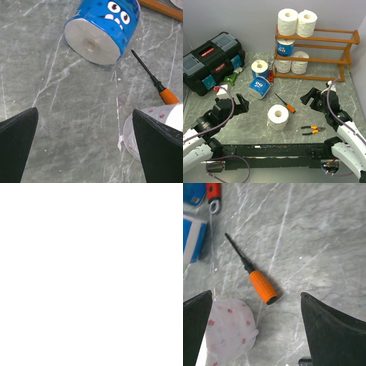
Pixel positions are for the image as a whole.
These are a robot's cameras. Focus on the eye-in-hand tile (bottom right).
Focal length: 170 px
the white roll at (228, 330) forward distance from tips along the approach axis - 0.016 m
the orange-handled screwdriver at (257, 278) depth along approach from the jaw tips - 0.095 m
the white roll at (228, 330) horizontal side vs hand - Left
